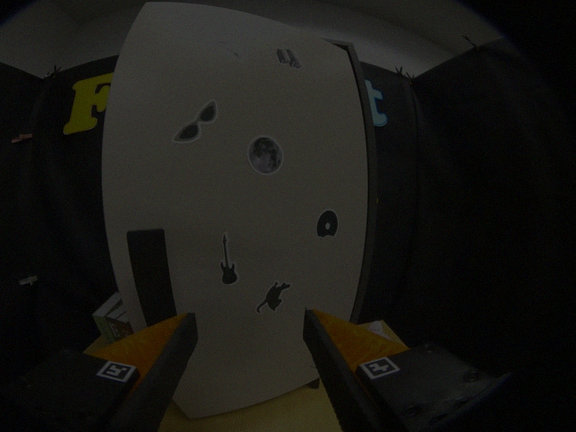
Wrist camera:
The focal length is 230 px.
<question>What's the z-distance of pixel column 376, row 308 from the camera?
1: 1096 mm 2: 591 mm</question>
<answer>1</answer>
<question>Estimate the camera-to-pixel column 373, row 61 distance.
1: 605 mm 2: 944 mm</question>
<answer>2</answer>
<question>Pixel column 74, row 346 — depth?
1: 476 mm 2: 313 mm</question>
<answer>1</answer>
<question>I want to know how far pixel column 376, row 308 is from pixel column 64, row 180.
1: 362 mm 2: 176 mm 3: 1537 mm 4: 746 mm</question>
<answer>3</answer>
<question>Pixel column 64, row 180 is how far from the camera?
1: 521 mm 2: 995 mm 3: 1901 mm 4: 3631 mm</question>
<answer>1</answer>
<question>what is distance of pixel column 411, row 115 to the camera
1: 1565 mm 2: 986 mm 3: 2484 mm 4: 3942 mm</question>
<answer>2</answer>
